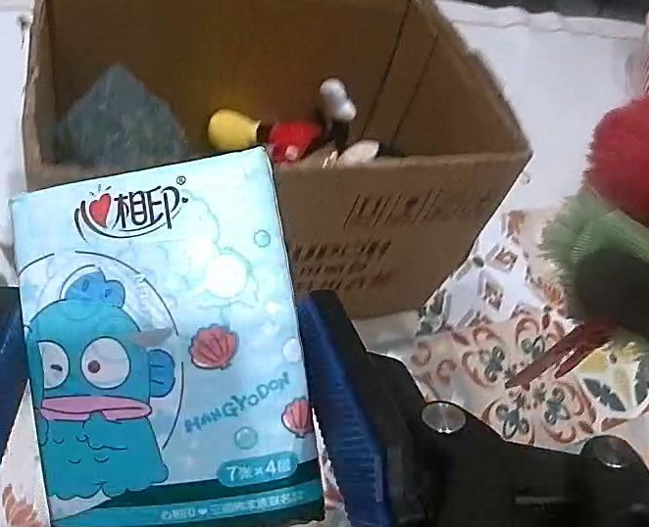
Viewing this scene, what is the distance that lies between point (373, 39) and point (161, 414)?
12.68 inches

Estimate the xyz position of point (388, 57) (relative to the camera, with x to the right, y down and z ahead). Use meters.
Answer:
(0.046, -0.133, 0.384)

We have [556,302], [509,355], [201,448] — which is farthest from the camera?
[556,302]

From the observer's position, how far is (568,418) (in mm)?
382

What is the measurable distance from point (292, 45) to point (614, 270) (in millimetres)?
262

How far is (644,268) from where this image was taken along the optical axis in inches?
5.80

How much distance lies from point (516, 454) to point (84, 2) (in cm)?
30.3

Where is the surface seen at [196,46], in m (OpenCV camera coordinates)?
(-0.073, -0.127, 0.332)

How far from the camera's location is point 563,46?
2.171 ft

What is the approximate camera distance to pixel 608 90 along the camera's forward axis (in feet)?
2.077

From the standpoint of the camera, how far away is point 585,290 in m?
0.162

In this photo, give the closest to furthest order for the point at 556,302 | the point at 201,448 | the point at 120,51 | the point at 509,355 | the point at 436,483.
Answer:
the point at 436,483
the point at 201,448
the point at 120,51
the point at 509,355
the point at 556,302

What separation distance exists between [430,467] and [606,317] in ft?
0.327

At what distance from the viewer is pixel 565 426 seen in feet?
1.241

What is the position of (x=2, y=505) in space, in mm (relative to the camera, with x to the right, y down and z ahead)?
(-153, 133, 262)

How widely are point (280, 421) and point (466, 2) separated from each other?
71.2cm

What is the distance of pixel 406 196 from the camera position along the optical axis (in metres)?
0.271

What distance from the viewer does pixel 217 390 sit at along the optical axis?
101mm

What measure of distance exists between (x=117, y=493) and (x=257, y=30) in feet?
0.978

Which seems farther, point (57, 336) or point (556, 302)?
point (556, 302)

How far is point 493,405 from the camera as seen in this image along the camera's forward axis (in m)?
0.374

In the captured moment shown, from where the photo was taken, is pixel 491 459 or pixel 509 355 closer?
pixel 491 459

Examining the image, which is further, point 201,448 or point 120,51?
point 120,51
